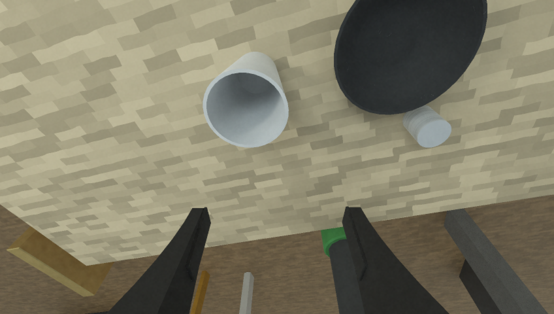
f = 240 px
The lateral move that lines the hand up with the cylinder is 177 millimeters to the right.
Along where the gripper points, the separation between its tips and the cup is 174 millimeters.
The cylinder has a depth from the camera of 278 millimeters.
Counting only the direction the gripper points, the point at (351, 47) is ahead of the jaw tips by 190 millimeters.
To be in line with the bowl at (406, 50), the fingertips should slide 147 millimeters to the right.
The along-axis distance from the fingertips to the bowl works out to 194 millimeters.
